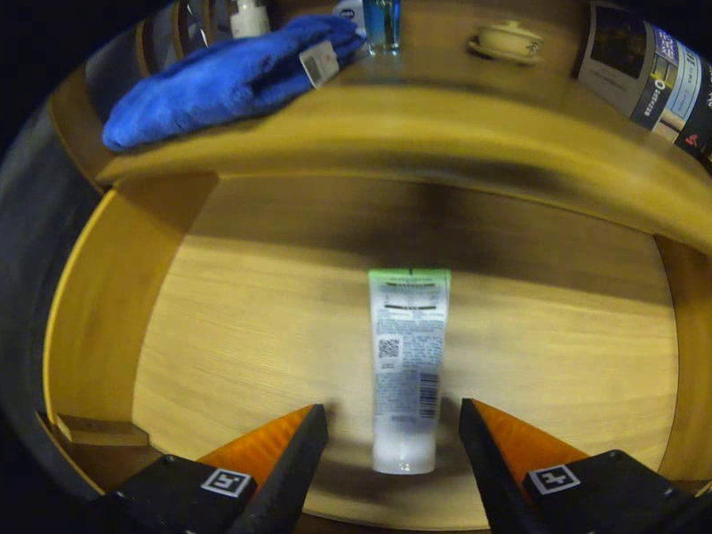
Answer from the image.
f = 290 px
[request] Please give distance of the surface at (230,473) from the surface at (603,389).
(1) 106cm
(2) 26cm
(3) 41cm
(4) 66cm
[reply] 2
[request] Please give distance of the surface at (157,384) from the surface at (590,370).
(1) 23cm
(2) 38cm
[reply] 2
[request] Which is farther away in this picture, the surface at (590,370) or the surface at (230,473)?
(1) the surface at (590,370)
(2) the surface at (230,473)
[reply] 1
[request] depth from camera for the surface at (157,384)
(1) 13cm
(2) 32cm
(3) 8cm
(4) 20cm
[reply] 4
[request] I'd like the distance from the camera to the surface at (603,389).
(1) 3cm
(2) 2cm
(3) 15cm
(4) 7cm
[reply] 3
